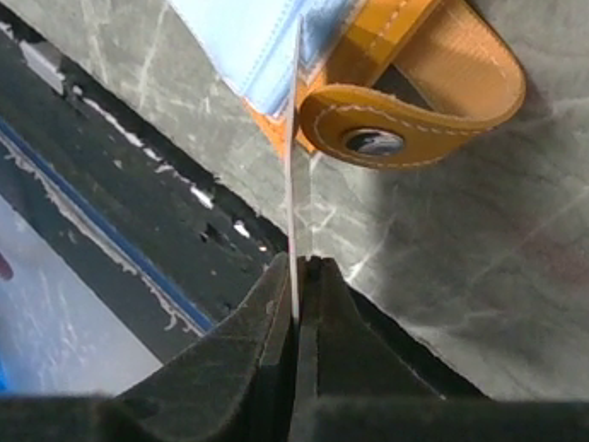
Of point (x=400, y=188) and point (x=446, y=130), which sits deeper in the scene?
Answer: point (x=400, y=188)
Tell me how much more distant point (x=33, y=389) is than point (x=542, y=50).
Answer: about 46.8 centimetres
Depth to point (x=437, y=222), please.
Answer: about 15.5 centimetres
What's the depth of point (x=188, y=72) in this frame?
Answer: about 20.1 centimetres
